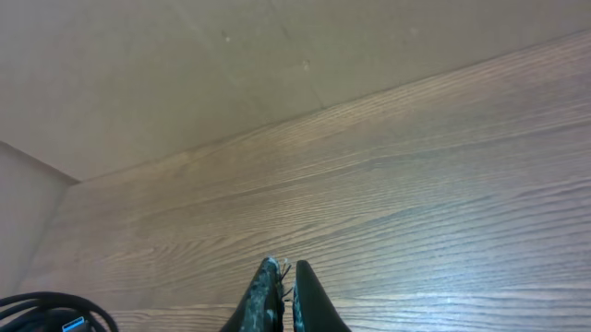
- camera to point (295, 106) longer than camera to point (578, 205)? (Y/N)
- Y
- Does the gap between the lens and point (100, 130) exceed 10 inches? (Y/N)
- Y
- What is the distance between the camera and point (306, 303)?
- The distance from the camera to point (306, 303) is 2.6 inches.
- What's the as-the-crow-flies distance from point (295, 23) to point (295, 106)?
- The actual distance between point (295, 23) and point (295, 106) is close to 7.3 inches.
